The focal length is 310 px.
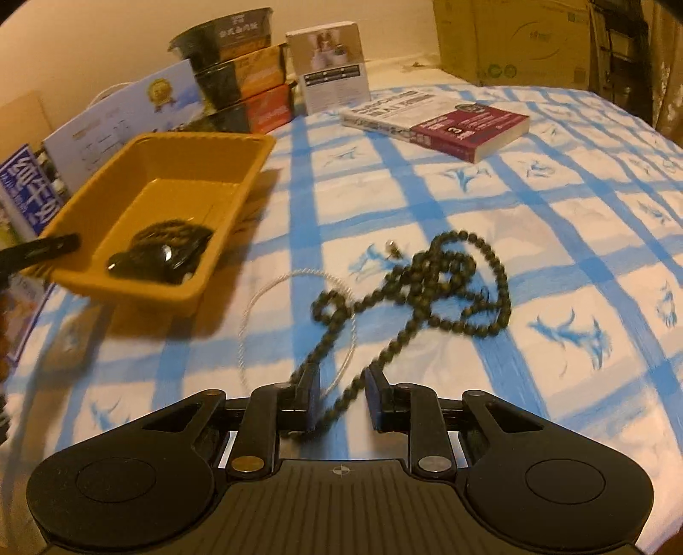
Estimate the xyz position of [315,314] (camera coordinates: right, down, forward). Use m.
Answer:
(-0.018, 0.014, 0.227)

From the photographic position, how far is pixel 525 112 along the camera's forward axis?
451 millimetres

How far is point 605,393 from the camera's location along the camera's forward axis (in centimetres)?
14.0

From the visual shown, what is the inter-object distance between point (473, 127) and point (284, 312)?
14.03 inches

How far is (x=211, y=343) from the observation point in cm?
22.7

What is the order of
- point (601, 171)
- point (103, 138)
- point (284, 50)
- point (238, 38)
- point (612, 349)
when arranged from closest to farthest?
point (612, 349)
point (601, 171)
point (103, 138)
point (238, 38)
point (284, 50)

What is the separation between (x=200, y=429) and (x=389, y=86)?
83.4 centimetres

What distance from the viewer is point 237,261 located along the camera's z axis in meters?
0.288

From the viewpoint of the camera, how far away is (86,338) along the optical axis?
261 millimetres

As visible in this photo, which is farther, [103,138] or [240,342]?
[103,138]

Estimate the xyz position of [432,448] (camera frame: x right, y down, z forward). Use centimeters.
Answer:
(2.0, 3.4, 6.2)

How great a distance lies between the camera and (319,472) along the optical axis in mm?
55

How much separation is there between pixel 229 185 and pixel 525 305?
0.370 meters

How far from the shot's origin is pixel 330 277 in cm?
25.2

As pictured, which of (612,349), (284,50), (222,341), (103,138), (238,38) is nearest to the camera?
(612,349)

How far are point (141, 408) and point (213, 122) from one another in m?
0.500

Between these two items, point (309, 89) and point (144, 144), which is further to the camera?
point (309, 89)

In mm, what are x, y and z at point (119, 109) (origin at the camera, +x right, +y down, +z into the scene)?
(-332, -279, 331)

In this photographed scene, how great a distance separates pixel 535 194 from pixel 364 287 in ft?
0.712

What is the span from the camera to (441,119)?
40.1cm

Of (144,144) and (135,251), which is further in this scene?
(144,144)

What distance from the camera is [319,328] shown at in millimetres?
220

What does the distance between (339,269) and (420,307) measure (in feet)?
0.248
